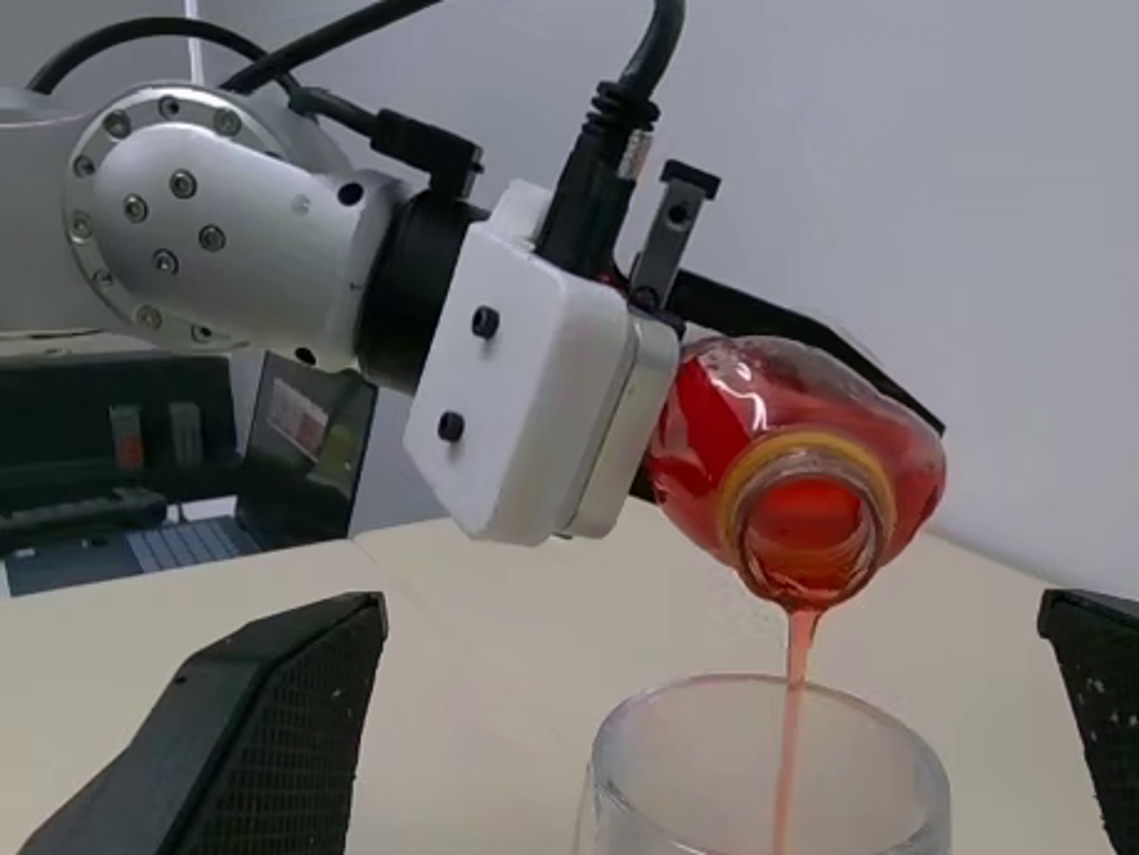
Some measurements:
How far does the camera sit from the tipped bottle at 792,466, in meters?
0.168
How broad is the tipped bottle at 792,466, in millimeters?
51
